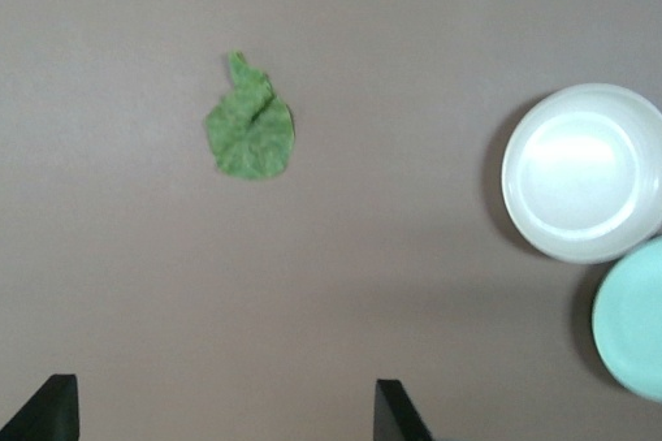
1. Quick check: width of the lettuce? A rough figure will do.
101 mm
2. Checking: how far is the lettuce from my camera right now? A rough figure will do.
594 mm
3. Where along the depth axis is the beige plate, counting from the camera? A rough figure will do.
579 mm
